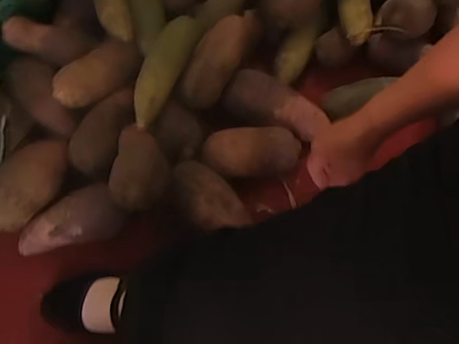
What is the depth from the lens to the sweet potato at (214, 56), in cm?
67.6
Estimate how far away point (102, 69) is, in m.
0.658
